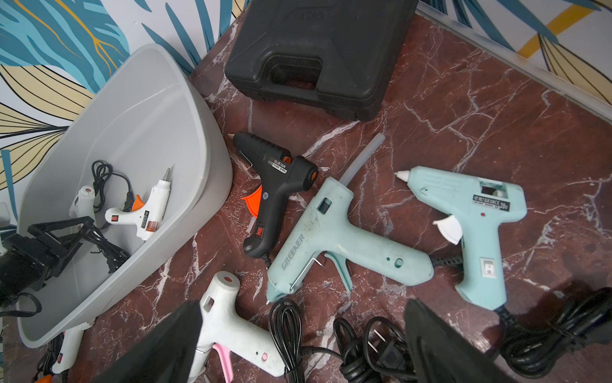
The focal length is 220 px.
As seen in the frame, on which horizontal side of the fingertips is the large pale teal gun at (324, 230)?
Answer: Right
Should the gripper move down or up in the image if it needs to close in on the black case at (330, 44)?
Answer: Up
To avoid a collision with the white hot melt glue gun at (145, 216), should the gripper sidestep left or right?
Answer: Right
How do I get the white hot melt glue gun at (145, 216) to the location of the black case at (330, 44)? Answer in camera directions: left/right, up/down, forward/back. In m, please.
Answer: 0.313 m right, then 0.207 m up, then 0.126 m back
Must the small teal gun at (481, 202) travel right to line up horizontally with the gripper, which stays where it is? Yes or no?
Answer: No
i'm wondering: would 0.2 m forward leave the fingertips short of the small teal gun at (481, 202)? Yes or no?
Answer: No
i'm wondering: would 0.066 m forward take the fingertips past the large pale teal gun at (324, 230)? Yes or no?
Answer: No
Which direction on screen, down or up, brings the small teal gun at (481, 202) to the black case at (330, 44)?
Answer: Up
